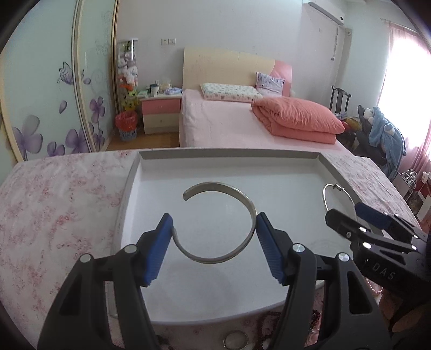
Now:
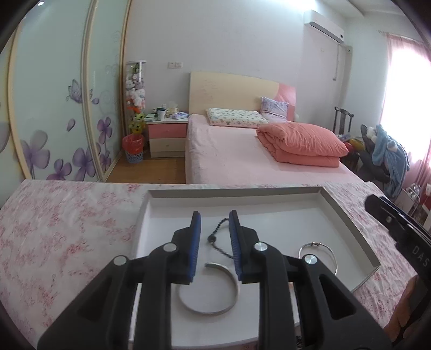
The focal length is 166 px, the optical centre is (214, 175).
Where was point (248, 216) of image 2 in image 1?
[244, 177]
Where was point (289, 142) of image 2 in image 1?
[285, 116]
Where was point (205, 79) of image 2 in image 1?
[199, 55]
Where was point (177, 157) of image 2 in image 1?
[171, 133]
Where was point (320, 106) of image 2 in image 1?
[317, 84]
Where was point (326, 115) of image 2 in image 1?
[323, 94]
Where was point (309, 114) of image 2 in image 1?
[305, 91]
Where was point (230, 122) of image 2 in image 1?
[224, 96]
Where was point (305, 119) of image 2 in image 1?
[302, 96]
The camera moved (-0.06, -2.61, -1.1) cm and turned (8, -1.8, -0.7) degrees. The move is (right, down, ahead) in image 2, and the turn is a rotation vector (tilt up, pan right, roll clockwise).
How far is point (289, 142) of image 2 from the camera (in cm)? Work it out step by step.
In image 1: (285, 116)
Lens distortion: too large to triangulate
Depth by eye ≈ 101.7 cm
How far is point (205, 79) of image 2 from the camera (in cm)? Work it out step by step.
In image 1: (199, 55)
Lens distortion: too large to triangulate
Depth by eye ≈ 175.1 cm
